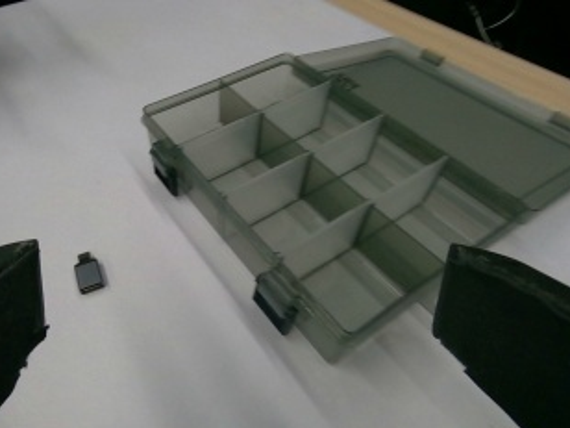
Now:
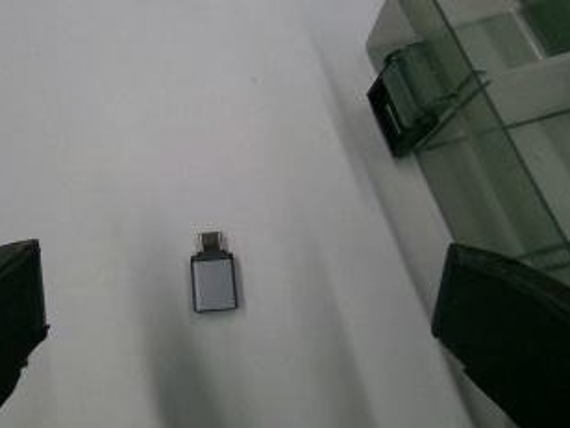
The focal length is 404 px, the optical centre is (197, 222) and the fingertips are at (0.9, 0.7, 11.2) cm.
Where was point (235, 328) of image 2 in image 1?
[105, 296]
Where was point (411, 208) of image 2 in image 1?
[190, 218]
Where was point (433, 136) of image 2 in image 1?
[180, 178]
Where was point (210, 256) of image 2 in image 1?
[84, 262]
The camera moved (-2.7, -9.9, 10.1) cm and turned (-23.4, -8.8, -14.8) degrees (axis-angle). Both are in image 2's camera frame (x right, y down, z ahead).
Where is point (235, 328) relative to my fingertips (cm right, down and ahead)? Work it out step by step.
Match in image 1: (105, 296)
Lens distortion: small
Without the rotation = (105, 296) rotated by (23.4, 8.8, 14.8) degrees = (173, 112)
Parallax in y = 112 - 328 = -216 px
Pixels from centre = 112 - 222 = -110 px
Depth = (focal length * move down - pixels from centre * move ahead) / parallax = (404 * (-9.9) - (-110) * 10.1) / (-216) = (-3999.6 - (-1111)) / (-216) = -2888.6 / (-216) = 13.4 cm
Right of the camera = (x - centre x) * depth / focal length = (235 - 197) * 13.4 / 404 = 1.3 cm
Down from the camera = (y - centre y) * depth / focal length = (328 - 222) * 13.4 / 404 = 3.5 cm
From the fingertips = (right, down, depth) - fingertips = (1.3, 3.5, 13.4) - (0.9, 0.7, 11.2) = (0.4, 2.8, 2.2) cm
Would closing now pinch that exact spot? no
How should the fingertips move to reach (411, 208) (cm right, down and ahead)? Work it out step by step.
Match in image 1: (190, 218)
Lens distortion: small
Without the rotation = (190, 218) rotated by (23.4, 8.8, 14.8) degrees = (279, 50)
Parallax in y = 50 - 208 = -158 px
Pixels from centre = 50 - 222 = -172 px
Depth = (focal length * move down - pixels from centre * move ahead) / parallax = (404 * (-9.9) - (-172) * 10.1) / (-158) = (-3999.6 - (-1737.2)) / (-158) = -2262.4 / (-158) = 14.3 cm
Right of the camera = (x - centre x) * depth / focal length = (411 - 197) * 14.3 / 404 = 7.6 cm
Down from the camera = (y - centre y) * depth / focal length = (208 - 222) * 14.3 / 404 = -0.5 cm
From the fingertips = (right, down, depth) - fingertips = (7.6, -0.5, 14.3) - (0.9, 0.7, 11.2) = (6.7, -1.2, 3.1) cm
Would closing now pinch that exact spot? no
